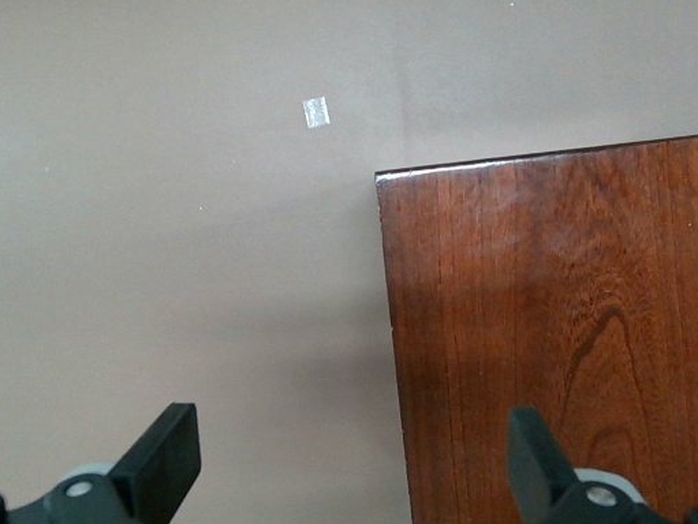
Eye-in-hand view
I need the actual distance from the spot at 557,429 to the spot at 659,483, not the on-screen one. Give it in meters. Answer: about 0.09 m
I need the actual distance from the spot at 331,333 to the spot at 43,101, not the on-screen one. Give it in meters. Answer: about 0.41 m
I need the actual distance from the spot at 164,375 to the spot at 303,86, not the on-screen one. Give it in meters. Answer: about 0.37 m
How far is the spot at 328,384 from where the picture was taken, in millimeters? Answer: about 611 mm
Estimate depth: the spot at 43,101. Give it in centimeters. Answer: about 58 cm
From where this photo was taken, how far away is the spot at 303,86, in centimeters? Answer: about 57 cm
